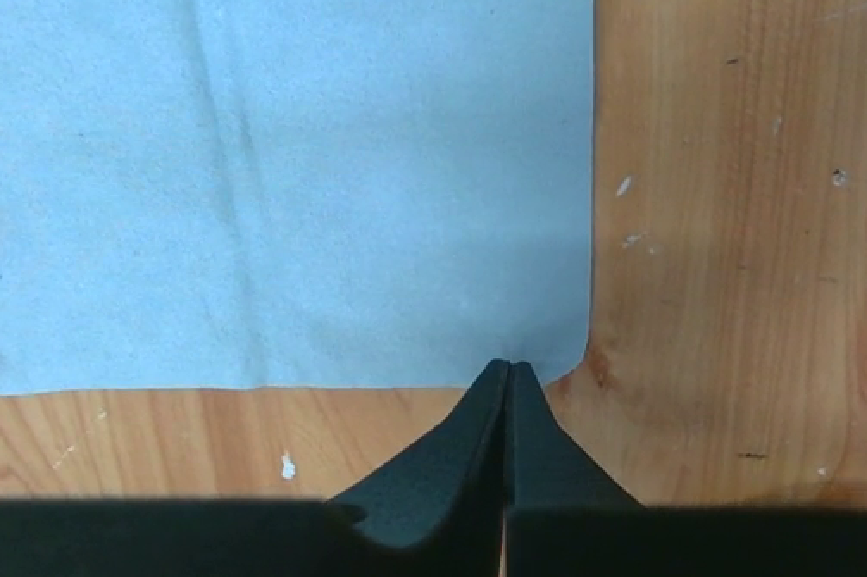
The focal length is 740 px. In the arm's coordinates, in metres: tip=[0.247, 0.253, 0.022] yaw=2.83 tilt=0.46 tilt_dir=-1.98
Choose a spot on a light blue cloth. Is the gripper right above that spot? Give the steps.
Light blue cloth: at (202, 93)
Going straight down, the gripper lands at: (508, 363)
Error right in the picture ≈ -0.053 m
Error up in the picture ≈ 0.056 m
Picture right, in the arm's axes = (cos(yaw), sin(yaw)) = (cos(2.83), sin(2.83)) = (-0.952, 0.307)
Picture up, in the arm's axes = (-sin(yaw), cos(yaw)) = (-0.307, -0.952)
Move = error right × picture right + error up × picture up = -0.053 × (-0.952, 0.307) + 0.056 × (-0.307, -0.952) = (0.033, -0.070) m
New position = tip + move = (0.247, 0.253) + (0.033, -0.070) = (0.280, 0.183) m
Distance to move = √(0.033² + (-0.070)²) = 0.077 m
Lined up (within 0.02 m)? 0.077 ≥ 0.02, so no
